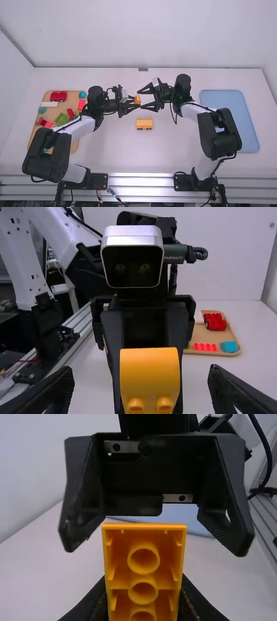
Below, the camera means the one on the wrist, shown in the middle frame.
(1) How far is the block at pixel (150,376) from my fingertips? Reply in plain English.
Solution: The block at pixel (150,376) sits 1.1 cm from the gripper's fingertips.
